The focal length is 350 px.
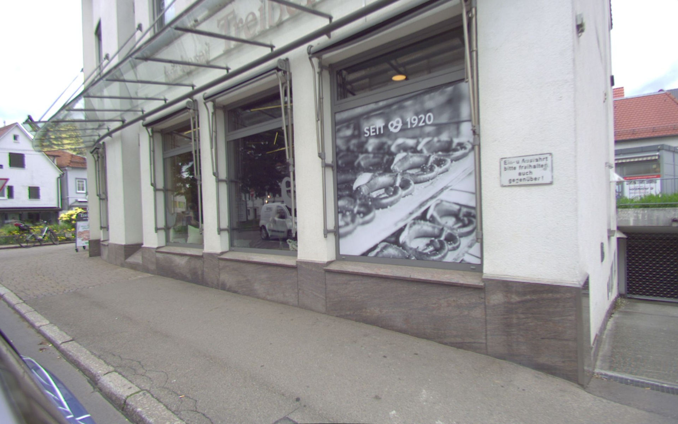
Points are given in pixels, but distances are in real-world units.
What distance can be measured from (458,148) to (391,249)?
125cm

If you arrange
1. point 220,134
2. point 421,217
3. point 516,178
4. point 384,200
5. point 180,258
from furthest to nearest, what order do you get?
point 180,258
point 220,134
point 384,200
point 421,217
point 516,178

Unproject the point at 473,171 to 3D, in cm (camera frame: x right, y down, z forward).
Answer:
(132, -36, 334)

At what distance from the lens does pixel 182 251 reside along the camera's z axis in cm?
673

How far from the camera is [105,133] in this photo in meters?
8.65

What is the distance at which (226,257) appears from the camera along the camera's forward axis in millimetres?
5842

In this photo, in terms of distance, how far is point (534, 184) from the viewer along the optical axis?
2.86m

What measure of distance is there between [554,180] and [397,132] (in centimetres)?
158

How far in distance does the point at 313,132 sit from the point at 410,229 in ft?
5.54

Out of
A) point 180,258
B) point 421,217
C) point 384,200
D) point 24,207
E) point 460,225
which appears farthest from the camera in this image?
point 24,207

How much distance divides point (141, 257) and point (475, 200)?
780 centimetres

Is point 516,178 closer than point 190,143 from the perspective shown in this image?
Yes

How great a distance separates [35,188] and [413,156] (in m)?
41.3

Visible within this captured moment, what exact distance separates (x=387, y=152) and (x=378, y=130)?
265 millimetres

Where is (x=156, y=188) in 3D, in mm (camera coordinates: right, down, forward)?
(-3716, -457, 7394)

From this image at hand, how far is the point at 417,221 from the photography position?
371cm

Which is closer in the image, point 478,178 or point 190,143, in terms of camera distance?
point 478,178

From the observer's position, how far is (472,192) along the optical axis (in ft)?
10.9

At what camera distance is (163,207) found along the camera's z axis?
24.3 feet

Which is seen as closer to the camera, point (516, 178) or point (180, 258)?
point (516, 178)

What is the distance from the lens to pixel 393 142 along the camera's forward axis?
382 cm

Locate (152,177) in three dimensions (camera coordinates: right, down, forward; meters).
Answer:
(-3.76, -0.67, 7.29)

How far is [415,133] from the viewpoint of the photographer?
3668mm
